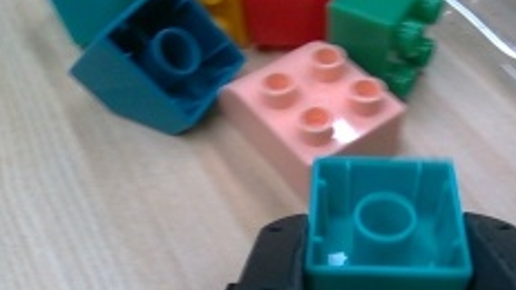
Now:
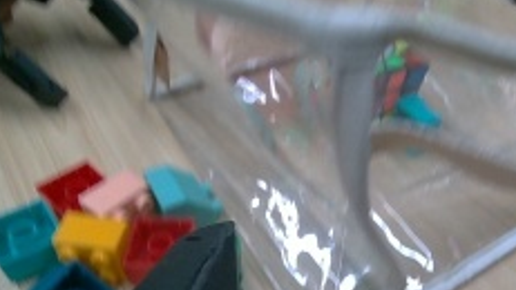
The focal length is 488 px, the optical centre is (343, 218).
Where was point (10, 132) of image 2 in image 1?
out of view
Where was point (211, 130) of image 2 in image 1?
out of view
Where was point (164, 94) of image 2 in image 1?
out of view
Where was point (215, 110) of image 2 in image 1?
out of view
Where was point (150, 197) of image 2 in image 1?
out of view
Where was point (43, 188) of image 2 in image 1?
out of view
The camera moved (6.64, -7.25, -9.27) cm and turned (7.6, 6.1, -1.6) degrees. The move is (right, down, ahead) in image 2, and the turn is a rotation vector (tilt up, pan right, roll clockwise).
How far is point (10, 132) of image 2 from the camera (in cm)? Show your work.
Match in image 1: out of view, so can't triangulate
Depth by eye ≈ 32.1 cm
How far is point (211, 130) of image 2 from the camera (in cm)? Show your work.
Match in image 1: out of view, so can't triangulate
Depth by eye ≈ 34.5 cm
